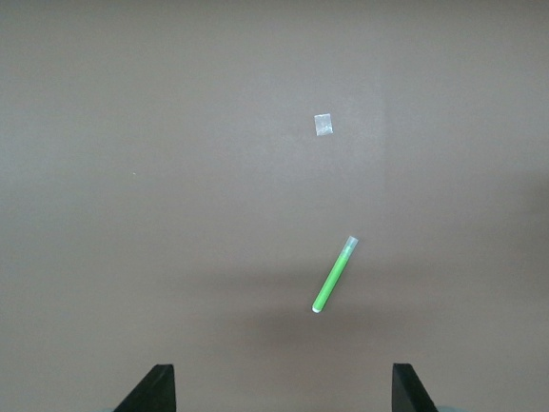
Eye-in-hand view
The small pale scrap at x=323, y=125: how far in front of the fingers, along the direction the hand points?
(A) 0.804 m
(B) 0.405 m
B
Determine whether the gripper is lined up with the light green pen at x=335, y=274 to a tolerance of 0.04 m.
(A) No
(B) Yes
A
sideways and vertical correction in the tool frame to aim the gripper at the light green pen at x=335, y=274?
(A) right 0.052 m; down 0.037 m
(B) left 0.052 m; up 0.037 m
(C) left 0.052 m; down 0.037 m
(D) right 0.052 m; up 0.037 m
A
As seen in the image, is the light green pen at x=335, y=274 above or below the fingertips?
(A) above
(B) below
A
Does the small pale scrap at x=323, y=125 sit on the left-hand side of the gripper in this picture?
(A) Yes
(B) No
B
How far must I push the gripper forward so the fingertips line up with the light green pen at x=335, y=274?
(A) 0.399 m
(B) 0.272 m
A
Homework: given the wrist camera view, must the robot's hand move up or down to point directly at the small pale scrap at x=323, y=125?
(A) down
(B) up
B
